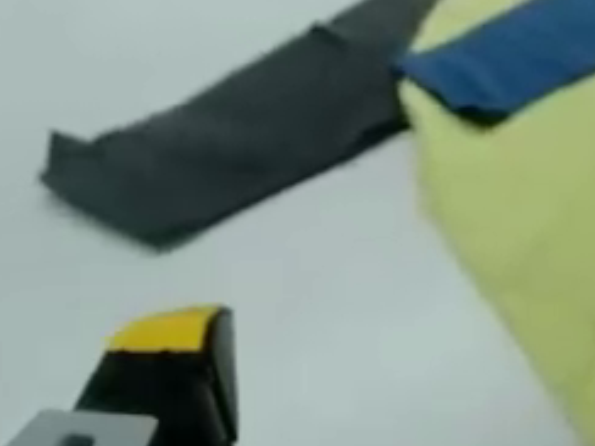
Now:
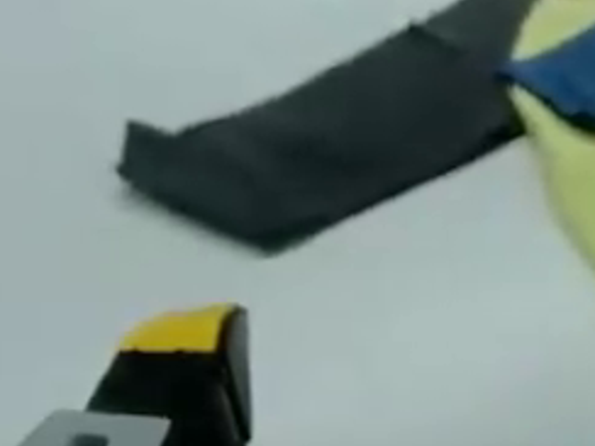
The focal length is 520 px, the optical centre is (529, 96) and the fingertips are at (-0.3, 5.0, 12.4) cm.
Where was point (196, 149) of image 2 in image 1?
[107, 156]
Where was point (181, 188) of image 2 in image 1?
[92, 193]
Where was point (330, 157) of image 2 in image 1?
[220, 158]
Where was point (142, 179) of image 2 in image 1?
[61, 186]
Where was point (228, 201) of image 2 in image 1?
[129, 203]
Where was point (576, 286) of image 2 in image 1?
[447, 286]
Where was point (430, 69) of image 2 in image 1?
[325, 68]
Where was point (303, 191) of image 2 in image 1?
[194, 191]
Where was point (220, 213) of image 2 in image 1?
[122, 216]
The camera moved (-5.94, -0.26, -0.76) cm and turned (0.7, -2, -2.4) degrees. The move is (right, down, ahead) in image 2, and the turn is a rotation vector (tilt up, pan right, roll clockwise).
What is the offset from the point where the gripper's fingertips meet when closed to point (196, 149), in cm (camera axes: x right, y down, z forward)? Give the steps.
Same point in image 1: (107, 156)
Lens distortion: too large to triangulate
Estimated depth ≈ 26.3 cm
Right of the camera ≈ -19.9 cm
Down from the camera ≈ 3.2 cm
From the fingertips = (right, down, depth) - fingertips = (-19.9, 3.2, 26.3) - (-0.3, 5.0, 12.4) = (-19.6, -1.8, 13.9) cm
Is that point where the fingertips would close? no
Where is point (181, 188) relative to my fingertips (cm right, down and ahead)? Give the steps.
Same point in image 1: (92, 193)
Lens distortion: too large to triangulate
Estimated depth ≈ 24.1 cm
Right of the camera ≈ -19.6 cm
Down from the camera ≈ 5.2 cm
From the fingertips = (right, down, depth) - fingertips = (-19.6, 5.2, 24.1) - (-0.3, 5.0, 12.4) = (-19.3, 0.2, 11.7) cm
Is that point where the fingertips would close? no
